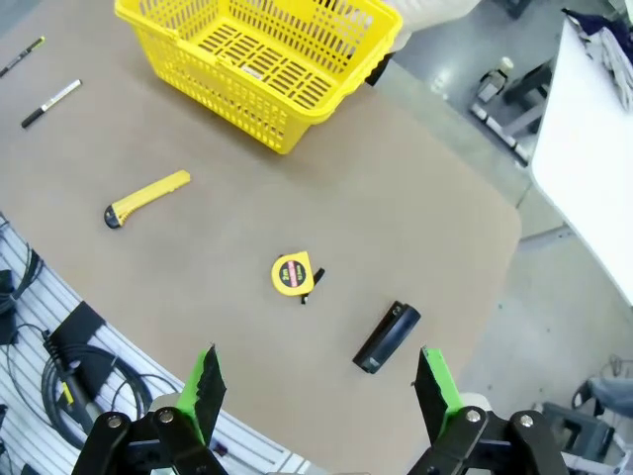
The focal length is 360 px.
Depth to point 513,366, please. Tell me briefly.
Around 1.652 m.
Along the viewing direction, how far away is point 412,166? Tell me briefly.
About 0.610 m from the camera.
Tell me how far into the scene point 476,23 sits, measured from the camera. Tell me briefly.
About 2.121 m.
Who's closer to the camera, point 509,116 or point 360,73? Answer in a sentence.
That's point 360,73.
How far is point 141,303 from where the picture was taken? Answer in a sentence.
Point 141,303 sits about 0.467 m away.
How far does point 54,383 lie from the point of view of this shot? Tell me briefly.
Around 0.510 m.
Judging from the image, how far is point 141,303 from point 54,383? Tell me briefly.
Just about 0.301 m.
